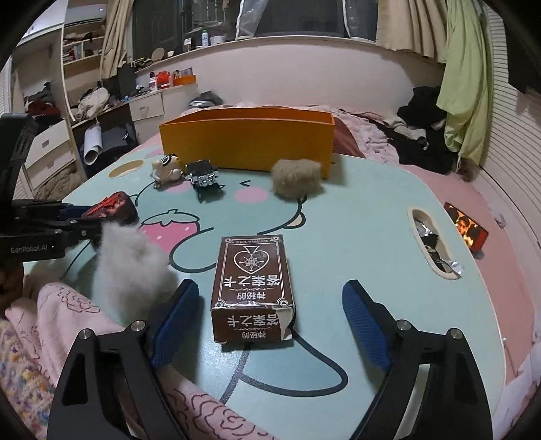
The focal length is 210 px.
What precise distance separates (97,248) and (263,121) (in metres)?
0.21

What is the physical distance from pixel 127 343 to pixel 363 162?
0.34 m

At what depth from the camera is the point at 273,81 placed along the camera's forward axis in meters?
1.15

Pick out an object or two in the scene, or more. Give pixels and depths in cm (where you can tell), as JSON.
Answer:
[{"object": "brown card box", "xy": [252, 288], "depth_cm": 9.5}, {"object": "tan fluffy ball", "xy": [296, 177], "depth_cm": 18.9}, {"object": "blurred white fluffy ball", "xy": [130, 267]}]

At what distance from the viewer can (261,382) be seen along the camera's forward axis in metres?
0.08

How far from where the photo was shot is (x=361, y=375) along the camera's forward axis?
76 millimetres

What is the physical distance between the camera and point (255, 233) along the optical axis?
0.527 feet

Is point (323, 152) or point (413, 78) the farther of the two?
point (413, 78)

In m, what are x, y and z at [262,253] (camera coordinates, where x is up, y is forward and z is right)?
(-0.014, 0.114, -0.005)

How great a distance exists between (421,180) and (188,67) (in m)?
1.73

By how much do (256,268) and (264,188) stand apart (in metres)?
0.13

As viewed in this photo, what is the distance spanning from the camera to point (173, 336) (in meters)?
0.07

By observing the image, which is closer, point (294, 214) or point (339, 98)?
point (294, 214)

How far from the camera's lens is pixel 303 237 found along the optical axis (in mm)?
157

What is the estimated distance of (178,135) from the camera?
0.24 meters

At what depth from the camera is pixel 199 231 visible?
0.531 ft

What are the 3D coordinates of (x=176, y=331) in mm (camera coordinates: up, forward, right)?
(-45, 75, -41)

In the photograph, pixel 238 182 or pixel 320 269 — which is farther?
pixel 238 182
